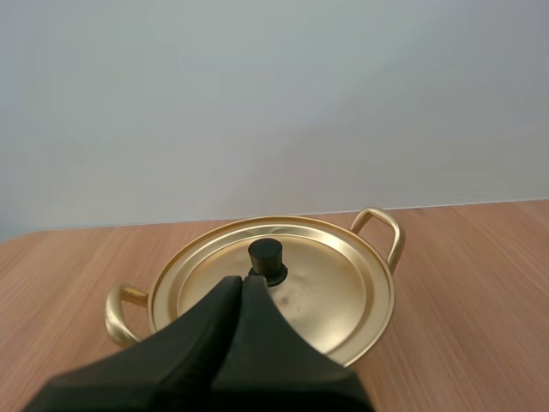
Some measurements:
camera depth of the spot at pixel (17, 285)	357 mm
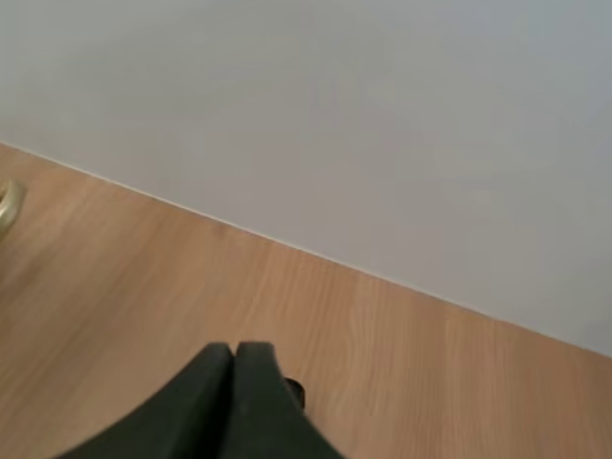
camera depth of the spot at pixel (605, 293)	489 mm
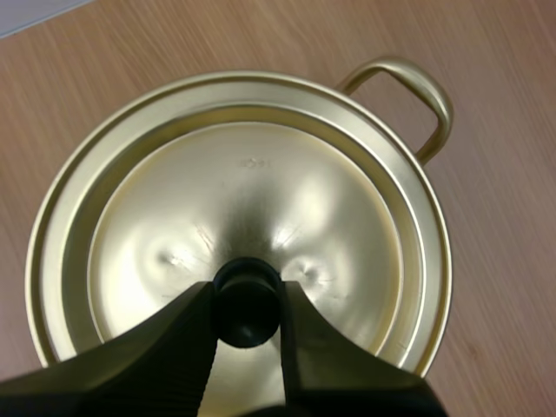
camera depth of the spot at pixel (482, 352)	236 mm
